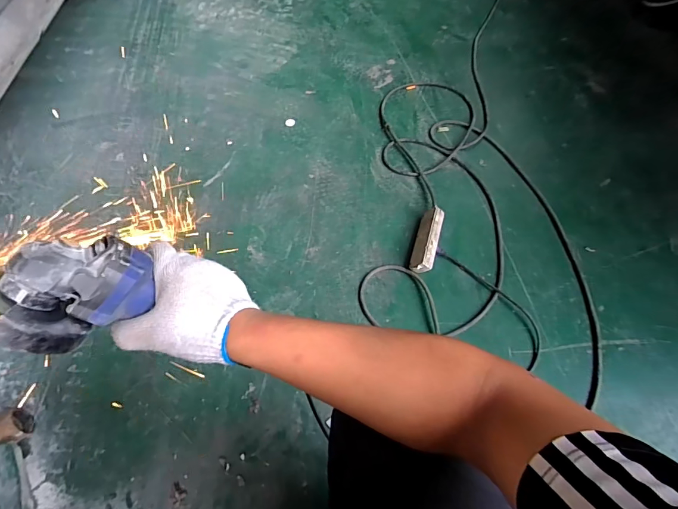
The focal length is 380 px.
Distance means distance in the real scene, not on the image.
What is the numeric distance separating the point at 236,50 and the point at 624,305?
142.4 cm

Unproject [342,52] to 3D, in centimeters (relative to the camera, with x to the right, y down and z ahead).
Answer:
(1.4, -73.1, 136.2)

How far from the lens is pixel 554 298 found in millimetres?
862

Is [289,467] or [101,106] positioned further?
[101,106]

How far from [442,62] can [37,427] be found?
150.8cm

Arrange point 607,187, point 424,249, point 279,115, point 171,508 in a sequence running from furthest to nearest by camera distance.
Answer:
point 279,115
point 607,187
point 424,249
point 171,508

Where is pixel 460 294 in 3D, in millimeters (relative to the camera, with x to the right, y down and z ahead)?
(283, 93, 880)

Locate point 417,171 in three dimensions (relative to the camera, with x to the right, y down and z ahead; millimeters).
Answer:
(225, -235, 1073)

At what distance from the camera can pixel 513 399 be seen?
0.29 metres

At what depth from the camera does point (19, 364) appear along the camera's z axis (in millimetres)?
828

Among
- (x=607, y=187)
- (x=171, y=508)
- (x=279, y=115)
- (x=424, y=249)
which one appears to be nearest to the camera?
(x=171, y=508)

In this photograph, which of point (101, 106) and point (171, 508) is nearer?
point (171, 508)

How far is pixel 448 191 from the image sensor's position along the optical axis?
1.03 meters

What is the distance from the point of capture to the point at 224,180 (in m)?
1.06

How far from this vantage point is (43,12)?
686mm

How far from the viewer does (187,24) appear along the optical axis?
4.778ft

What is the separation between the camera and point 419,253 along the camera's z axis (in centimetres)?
89.4

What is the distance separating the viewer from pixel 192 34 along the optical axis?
1.43 meters

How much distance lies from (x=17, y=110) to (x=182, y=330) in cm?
136.5

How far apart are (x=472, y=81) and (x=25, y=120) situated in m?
1.45

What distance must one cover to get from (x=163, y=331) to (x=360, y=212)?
2.373 feet

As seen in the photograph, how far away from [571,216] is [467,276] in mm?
351

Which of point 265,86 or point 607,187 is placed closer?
point 607,187
